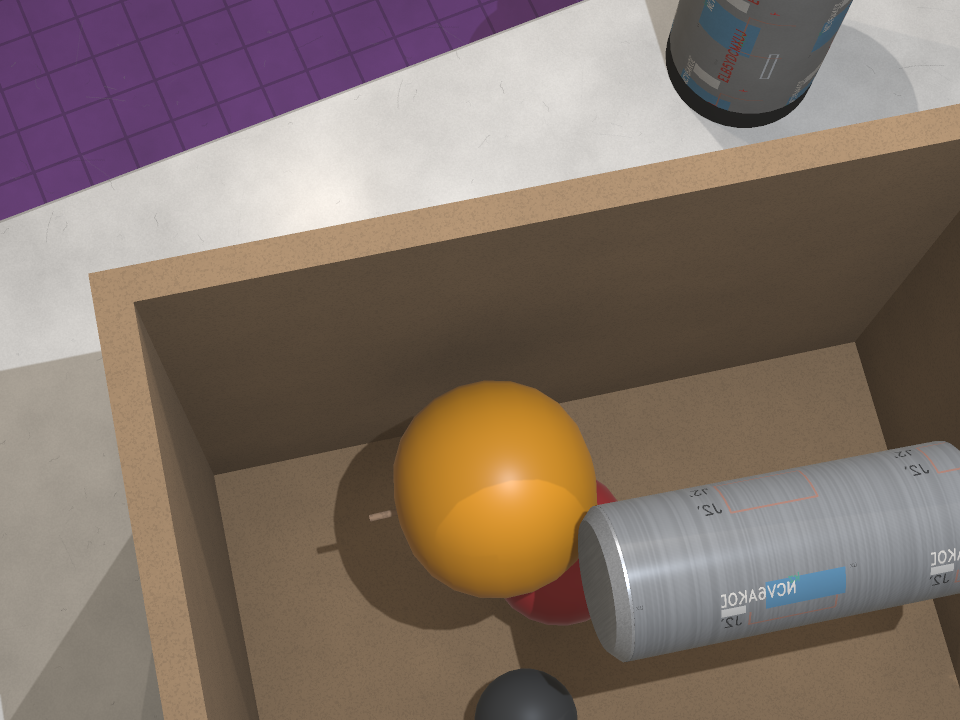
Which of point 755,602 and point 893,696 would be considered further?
point 893,696

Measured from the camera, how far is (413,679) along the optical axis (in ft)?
2.264

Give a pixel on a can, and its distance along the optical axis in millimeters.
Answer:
(772, 550), 564 millimeters

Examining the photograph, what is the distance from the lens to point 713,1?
69.0 centimetres

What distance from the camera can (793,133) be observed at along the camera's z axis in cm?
77.1

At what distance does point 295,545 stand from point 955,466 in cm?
26.8

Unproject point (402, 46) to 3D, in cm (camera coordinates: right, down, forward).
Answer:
(-6.5, -26.4, 145.3)

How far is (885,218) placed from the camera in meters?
0.588

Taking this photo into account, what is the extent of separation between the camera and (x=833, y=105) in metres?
0.776

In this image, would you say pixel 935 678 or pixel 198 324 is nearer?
pixel 198 324

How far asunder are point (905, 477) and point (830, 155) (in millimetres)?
120

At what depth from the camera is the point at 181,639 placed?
47.6cm

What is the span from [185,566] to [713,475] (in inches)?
11.31

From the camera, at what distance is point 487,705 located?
0.657m

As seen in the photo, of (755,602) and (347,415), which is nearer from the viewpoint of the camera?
(755,602)

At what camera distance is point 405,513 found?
59.9 centimetres

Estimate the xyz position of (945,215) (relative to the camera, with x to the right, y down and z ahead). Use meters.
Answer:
(0.162, -0.050, 0.600)

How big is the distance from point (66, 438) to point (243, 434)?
97 millimetres
